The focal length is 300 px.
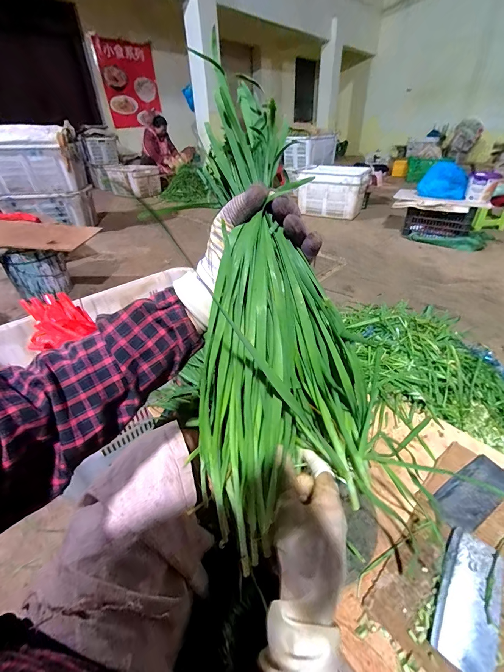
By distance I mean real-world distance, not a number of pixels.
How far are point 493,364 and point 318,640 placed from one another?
112.6 centimetres

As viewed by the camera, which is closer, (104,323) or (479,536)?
(104,323)

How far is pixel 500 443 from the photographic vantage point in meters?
0.732

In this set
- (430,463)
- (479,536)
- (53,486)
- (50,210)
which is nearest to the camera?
(53,486)

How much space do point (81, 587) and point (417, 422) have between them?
62.9 cm

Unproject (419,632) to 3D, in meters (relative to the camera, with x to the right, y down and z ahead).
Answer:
(0.213, 0.372, 0.386)

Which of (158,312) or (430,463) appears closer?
(158,312)

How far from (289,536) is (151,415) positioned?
21.09 inches

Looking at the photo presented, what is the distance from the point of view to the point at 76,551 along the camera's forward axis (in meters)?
0.393

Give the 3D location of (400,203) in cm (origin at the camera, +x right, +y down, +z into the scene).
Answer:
(102.2, -91.1, 195.4)

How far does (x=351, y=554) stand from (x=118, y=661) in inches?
12.46

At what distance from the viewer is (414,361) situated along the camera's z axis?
712 millimetres

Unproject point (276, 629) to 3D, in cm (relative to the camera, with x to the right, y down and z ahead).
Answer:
(1.9, 21.5, 23.2)

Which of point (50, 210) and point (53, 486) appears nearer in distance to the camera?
point (53, 486)

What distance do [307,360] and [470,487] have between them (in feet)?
1.553

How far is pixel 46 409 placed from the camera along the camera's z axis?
0.895 feet

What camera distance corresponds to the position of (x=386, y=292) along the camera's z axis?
60.99 inches

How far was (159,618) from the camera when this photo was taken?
0.377 meters

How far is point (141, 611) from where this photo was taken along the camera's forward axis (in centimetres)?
36.9

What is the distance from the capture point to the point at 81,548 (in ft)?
1.293

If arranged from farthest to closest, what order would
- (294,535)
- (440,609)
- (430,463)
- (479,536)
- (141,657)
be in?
(430,463) > (479,536) > (440,609) > (141,657) > (294,535)

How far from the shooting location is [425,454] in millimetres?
582

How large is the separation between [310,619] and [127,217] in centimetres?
287.7
